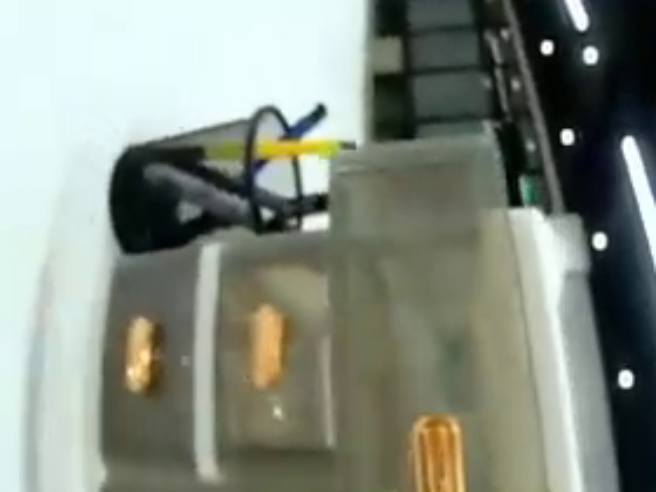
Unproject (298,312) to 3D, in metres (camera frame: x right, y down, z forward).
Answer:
(-0.013, 0.029, 0.217)

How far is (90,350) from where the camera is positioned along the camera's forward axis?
23.9cm

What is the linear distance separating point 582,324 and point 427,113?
2.870m

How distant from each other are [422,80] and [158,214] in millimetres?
5540

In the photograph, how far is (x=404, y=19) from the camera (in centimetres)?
565.7

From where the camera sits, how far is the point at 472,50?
5.269 m

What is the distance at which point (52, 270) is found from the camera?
22.2cm

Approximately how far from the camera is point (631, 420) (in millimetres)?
3988

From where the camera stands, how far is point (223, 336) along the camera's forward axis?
22.3 centimetres

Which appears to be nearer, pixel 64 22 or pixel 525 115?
pixel 64 22

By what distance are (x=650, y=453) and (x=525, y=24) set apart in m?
4.771

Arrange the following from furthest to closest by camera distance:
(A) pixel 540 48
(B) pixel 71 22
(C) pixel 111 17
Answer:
(A) pixel 540 48, (C) pixel 111 17, (B) pixel 71 22

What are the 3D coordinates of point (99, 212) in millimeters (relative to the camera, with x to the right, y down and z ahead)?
(-133, -21, 265)

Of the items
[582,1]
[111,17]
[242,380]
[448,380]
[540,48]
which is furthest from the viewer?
[540,48]

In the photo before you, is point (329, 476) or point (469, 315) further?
point (329, 476)

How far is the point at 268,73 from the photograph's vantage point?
572 mm

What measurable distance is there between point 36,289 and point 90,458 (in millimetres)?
85

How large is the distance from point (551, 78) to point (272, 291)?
5502 mm

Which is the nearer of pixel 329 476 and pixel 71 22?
pixel 329 476

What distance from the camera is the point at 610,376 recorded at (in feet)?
14.715

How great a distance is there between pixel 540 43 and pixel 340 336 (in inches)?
223.52

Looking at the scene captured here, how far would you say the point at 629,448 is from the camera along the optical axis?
3.981 metres

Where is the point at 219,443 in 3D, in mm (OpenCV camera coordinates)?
(-51, 84, 204)
